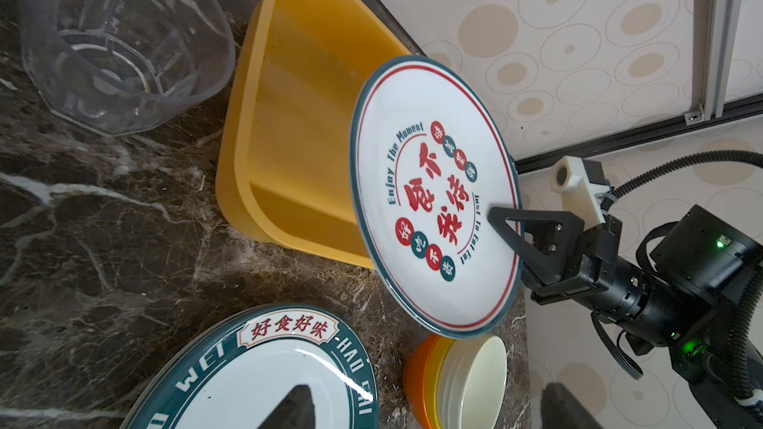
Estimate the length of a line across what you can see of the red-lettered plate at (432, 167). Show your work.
Real size ≈ 18.8 cm
Edge pixels: (420, 57), (452, 337)
Apparent size = √((452 − 420)² + (337 − 57)²) = 282 px
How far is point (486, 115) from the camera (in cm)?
30.4
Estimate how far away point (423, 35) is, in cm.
59.0
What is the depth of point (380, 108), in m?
0.21
